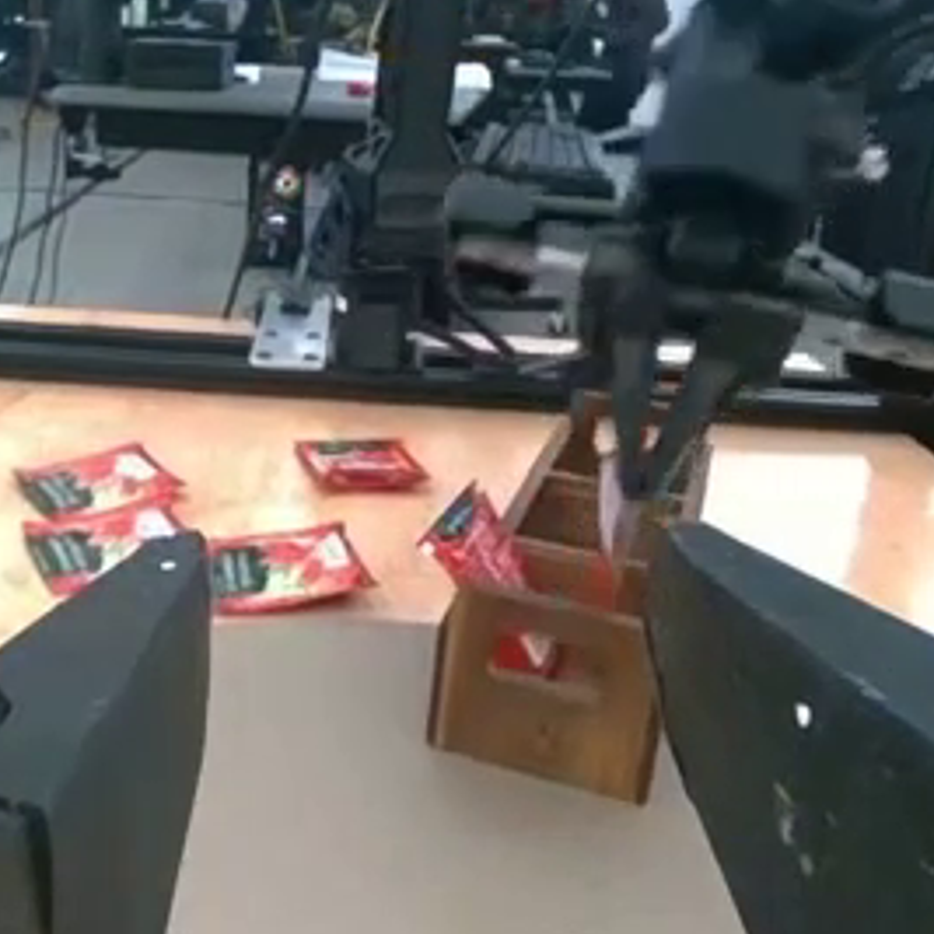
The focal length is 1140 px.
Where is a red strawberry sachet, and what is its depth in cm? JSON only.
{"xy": [487, 561], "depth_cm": 41.2}
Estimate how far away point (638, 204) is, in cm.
38.5
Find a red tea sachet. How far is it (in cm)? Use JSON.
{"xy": [348, 463], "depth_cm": 64.2}
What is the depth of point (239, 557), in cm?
53.3
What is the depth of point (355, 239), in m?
0.73
